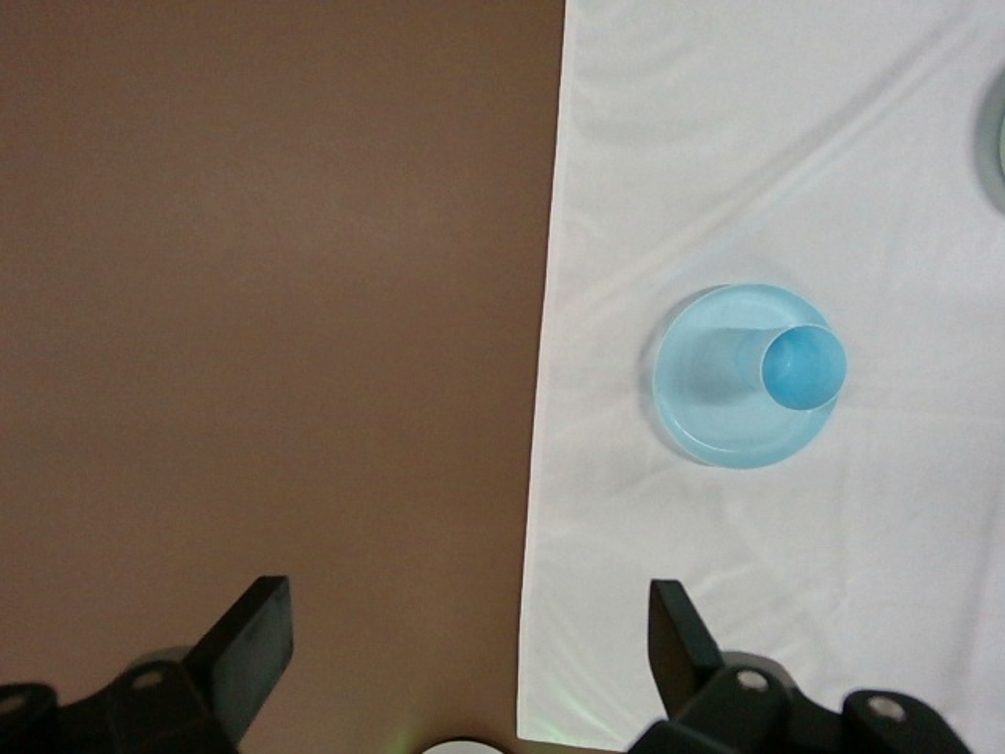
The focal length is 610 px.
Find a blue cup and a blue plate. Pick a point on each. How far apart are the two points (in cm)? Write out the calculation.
Blue cup: pixel (806, 363), depth ≈ 55.4 cm
Blue plate: pixel (708, 413), depth ≈ 61.2 cm
Gap in the image plane ≈ 8.6 cm
Depth gap = 61.2 - 55.4 = 5.8 cm
Total distance = √(gap in the image plane² + depth gap²) = √(8.6² + 5.8²) = 10.4 cm
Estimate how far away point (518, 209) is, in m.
0.590
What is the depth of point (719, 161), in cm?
57.8
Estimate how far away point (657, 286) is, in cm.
59.7
